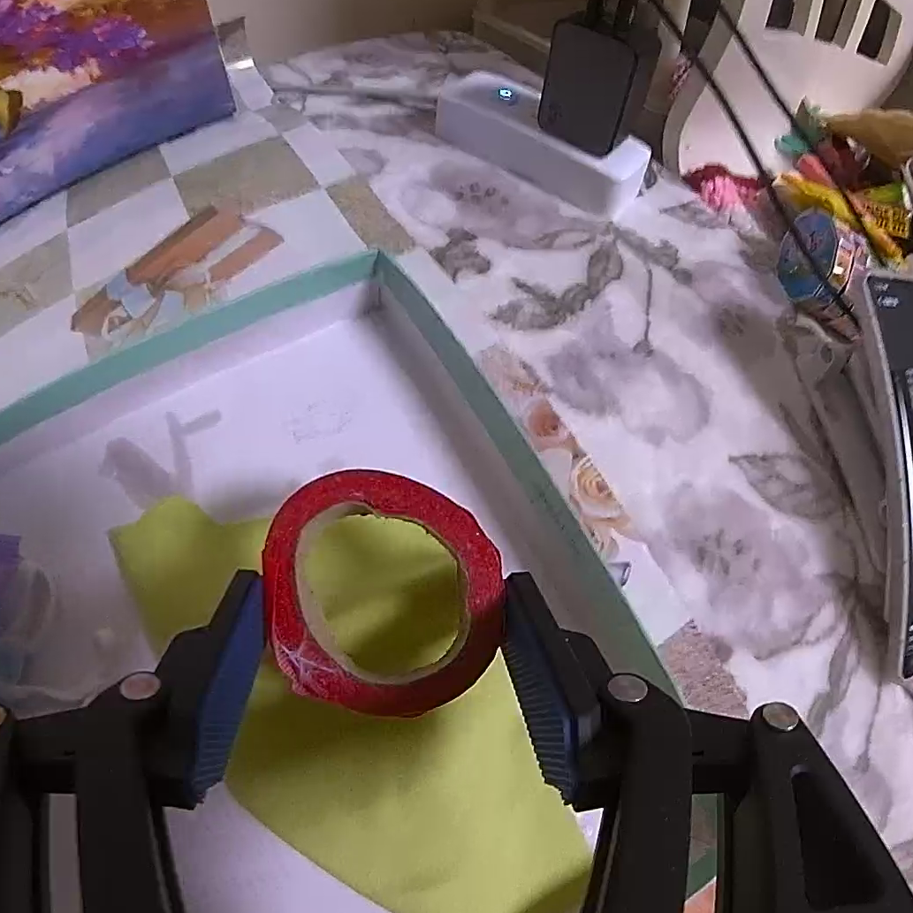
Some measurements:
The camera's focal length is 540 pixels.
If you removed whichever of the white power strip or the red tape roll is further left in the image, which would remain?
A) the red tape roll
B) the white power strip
B
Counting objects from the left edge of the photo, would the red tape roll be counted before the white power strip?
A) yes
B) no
A
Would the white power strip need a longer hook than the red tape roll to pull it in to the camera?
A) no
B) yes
B
